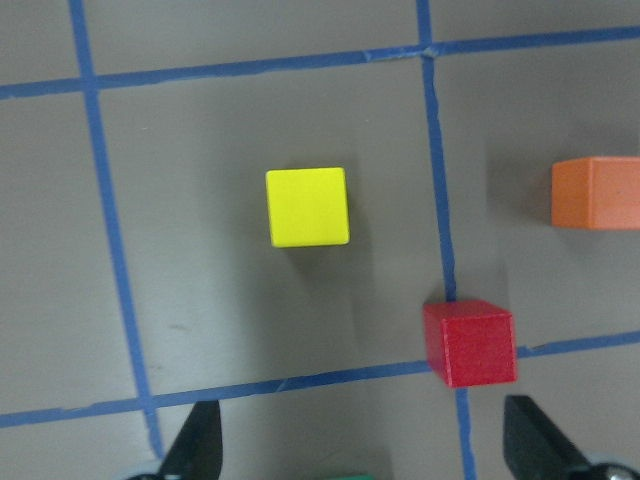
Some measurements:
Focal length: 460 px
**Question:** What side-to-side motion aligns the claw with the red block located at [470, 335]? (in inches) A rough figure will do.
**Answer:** 3 inches right

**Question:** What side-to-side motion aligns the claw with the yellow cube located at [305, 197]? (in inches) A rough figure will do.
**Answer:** 1 inch left

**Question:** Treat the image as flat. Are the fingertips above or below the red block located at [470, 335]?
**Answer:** below

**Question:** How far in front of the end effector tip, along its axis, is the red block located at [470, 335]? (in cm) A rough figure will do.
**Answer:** 15 centimeters

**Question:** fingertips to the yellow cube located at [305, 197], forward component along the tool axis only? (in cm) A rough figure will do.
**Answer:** 15 centimeters

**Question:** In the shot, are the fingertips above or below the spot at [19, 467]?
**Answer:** above

